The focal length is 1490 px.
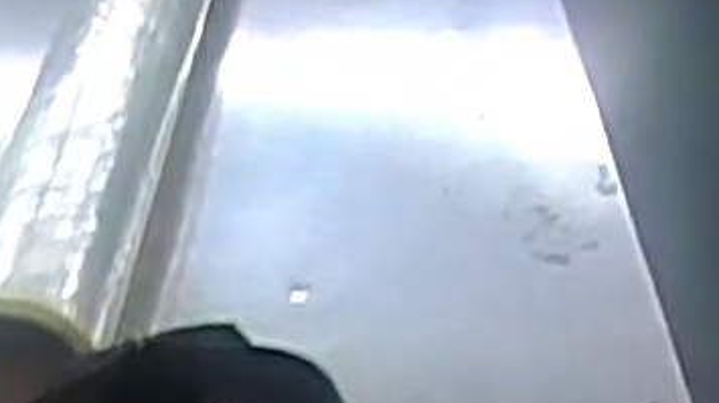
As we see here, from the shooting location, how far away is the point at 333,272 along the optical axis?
882mm

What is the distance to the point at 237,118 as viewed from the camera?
99.6 centimetres

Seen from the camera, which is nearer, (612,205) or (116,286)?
(116,286)

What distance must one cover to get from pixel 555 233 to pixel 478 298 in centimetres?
5.8

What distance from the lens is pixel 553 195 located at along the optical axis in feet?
3.02

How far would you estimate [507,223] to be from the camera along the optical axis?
2.875ft

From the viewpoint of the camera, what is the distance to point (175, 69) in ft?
3.05

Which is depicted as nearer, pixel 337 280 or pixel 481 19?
pixel 337 280

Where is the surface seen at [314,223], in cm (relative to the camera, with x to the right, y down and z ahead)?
(-2.6, 1.3, 88.4)

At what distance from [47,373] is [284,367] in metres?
0.15

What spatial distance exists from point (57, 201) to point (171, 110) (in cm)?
14.9

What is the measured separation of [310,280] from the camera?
88.5 centimetres

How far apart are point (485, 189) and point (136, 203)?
0.694 ft

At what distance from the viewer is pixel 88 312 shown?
0.73 meters

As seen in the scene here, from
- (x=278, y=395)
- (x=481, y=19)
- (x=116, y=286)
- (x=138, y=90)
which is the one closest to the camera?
(x=278, y=395)

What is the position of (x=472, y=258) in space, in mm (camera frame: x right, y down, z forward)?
(65, 33, 869)

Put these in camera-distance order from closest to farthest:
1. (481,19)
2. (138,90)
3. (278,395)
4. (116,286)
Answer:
(278,395)
(116,286)
(138,90)
(481,19)

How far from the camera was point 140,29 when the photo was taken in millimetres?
886

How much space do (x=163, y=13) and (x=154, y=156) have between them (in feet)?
0.35

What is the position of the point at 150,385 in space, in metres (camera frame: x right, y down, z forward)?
(-0.095, 0.084, 0.678)

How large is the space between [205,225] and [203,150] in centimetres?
6.0

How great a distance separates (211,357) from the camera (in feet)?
2.24
